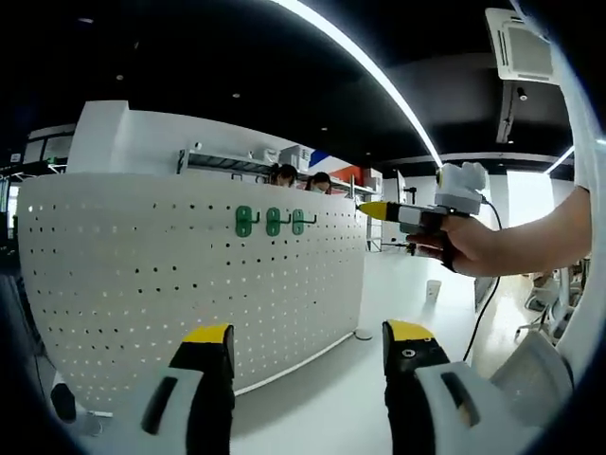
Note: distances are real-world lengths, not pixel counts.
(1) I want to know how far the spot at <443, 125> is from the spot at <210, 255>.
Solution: I'd say 4394 mm.
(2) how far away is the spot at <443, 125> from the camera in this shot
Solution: I'd estimate 2842 mm.
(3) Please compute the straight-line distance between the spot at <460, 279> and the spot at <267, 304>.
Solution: approx 1199 mm
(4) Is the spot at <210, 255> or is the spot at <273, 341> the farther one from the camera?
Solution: The spot at <273, 341> is further away.
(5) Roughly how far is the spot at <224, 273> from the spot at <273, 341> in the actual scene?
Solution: 164 mm
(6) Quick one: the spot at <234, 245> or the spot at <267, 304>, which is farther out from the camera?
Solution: Looks like the spot at <267, 304>.
